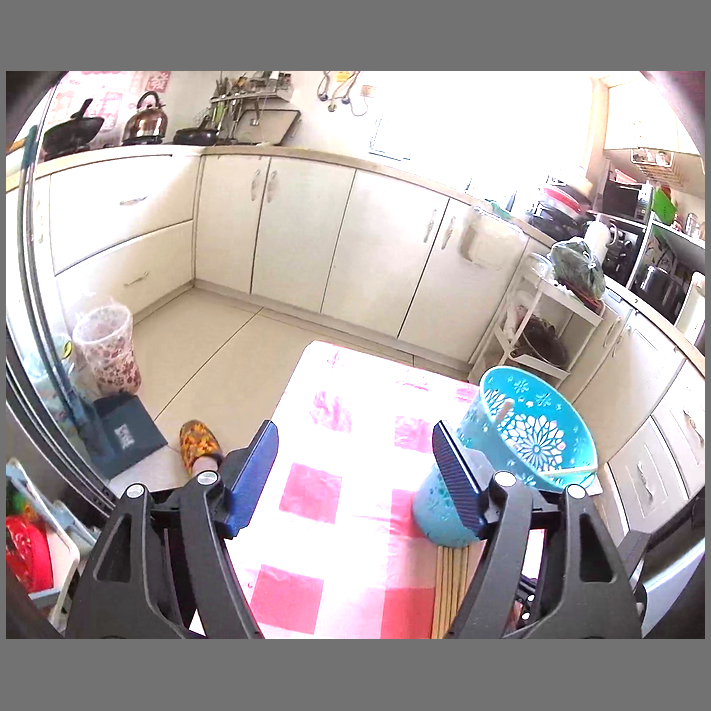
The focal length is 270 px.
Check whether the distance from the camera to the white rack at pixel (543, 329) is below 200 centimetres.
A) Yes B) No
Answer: A
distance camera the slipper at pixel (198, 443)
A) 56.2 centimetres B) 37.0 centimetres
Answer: A
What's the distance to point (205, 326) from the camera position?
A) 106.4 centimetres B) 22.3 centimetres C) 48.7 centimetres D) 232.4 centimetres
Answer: A
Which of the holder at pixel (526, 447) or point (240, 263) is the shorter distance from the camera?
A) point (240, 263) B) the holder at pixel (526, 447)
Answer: B
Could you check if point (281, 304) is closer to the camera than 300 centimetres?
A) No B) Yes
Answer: B
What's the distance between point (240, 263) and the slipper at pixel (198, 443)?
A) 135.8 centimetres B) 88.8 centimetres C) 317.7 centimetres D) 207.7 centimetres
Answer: B
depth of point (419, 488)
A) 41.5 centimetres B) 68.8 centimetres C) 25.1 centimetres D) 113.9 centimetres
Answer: C
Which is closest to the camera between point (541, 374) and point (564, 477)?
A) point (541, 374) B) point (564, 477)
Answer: B
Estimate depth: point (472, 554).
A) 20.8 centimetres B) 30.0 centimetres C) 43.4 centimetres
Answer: A
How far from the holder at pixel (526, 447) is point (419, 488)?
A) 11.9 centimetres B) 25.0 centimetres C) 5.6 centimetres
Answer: A
